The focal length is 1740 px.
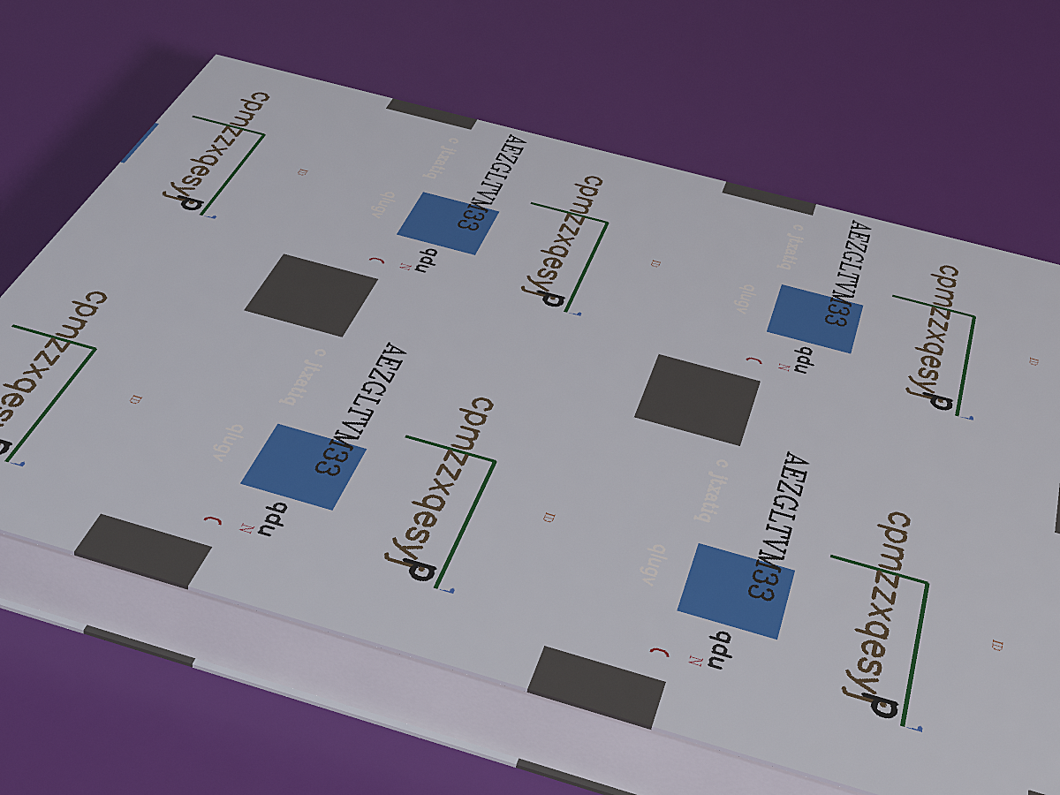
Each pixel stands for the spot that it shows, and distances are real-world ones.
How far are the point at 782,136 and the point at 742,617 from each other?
0.205 metres

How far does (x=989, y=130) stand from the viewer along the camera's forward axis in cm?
50.3

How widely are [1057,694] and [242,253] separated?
197 mm

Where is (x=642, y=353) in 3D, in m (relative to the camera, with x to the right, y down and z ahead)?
(0.024, -0.009, 0.377)

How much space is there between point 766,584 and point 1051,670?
0.054m

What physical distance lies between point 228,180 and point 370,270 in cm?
4.7

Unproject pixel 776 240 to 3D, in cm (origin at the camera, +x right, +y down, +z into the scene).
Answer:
(5.8, -3.7, 41.3)

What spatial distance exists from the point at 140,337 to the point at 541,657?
11.6cm

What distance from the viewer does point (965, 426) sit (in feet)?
1.211

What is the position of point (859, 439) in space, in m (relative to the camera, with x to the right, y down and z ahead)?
(0.069, 0.009, 0.363)

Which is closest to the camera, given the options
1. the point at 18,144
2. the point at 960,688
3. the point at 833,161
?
the point at 960,688

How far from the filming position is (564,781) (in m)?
0.320

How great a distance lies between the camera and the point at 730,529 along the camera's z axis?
1.114ft

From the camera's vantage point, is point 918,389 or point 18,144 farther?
point 18,144

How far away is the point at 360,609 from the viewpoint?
12.43 inches

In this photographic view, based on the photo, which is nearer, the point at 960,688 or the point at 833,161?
the point at 960,688

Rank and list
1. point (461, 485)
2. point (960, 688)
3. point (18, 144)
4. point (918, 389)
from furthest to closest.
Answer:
point (18, 144) > point (918, 389) > point (461, 485) > point (960, 688)

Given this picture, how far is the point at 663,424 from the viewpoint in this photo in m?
0.361

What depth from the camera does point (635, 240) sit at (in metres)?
0.407

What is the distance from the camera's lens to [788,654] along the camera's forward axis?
31.7cm

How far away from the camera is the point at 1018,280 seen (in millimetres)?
410

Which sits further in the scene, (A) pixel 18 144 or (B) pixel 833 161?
(B) pixel 833 161
